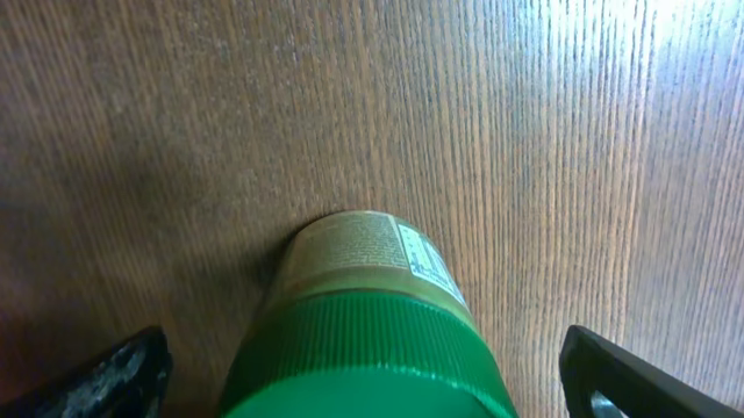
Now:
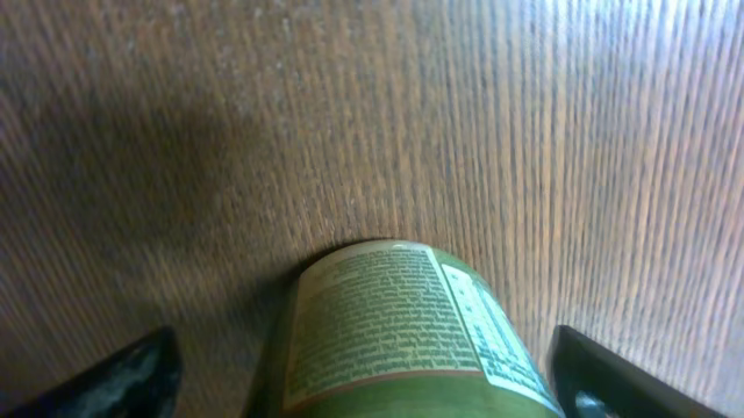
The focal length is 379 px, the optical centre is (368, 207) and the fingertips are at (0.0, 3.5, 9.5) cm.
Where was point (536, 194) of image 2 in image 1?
[471, 180]
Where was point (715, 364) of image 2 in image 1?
[621, 324]
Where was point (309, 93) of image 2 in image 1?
[309, 102]
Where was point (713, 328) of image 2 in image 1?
[615, 292]
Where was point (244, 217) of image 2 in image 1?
[257, 193]
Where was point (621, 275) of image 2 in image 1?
[540, 247]
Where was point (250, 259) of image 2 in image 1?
[259, 225]
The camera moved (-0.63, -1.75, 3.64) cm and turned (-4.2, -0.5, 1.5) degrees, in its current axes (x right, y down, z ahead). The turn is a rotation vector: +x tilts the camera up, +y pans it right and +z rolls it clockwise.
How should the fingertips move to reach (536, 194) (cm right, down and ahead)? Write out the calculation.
In image 1: (471, 180)
Lens distortion: small
Corrected for the turn = (471, 180) rotated by (4.2, 0.5, -1.5) degrees = (474, 149)
Disparity in x = 474 - 536 = -62 px
Pixels from centre = 474 - 368 = 106 px
Depth = (focal length · move right - pixels from centre · move ahead) / disparity = (379 · (-0.63) - 106 · 3.64) / (-62) = (-238.77 - 385.84) / (-62) = -624.61 / (-62) = 10.1 cm
Right of the camera = (x - centre x) · depth / focal length = (536 - 368) · 10.1 / 379 = 4.5 cm
Down from the camera = (y - centre y) · depth / focal length = (194 - 207) · 10.1 / 379 = -0.3 cm
From the fingertips = (right, down, depth) - fingertips = (4.5, -0.3, 10.1) - (0.0, 3.5, 9.5) = (4.5, -3.8, 0.6) cm
Between the fingers? no
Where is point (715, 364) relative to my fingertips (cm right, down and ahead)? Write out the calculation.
In image 1: (621, 324)
Lens distortion: small
Corrected for the turn = (621, 324) rotated by (4.2, 0.5, -1.5) degrees = (624, 288)
Disparity in x = 624 - 715 = -91 px
Pixels from centre = 624 - 368 = 256 px
Depth = (focal length · move right - pixels from centre · move ahead) / disparity = (379 · (-0.63) - 256 · 3.64) / (-91) = (-238.77 - 931.84) / (-91) = -1170.61 / (-91) = 12.9 cm
Right of the camera = (x - centre x) · depth / focal length = (715 - 368) · 12.9 / 379 = 11.8 cm
Down from the camera = (y - centre y) · depth / focal length = (364 - 207) · 12.9 / 379 = 5.3 cm
From the fingertips = (right, down, depth) - fingertips = (11.8, 5.3, 12.9) - (0.0, 3.5, 9.5) = (11.8, 1.8, 3.4) cm
Between the fingers? no
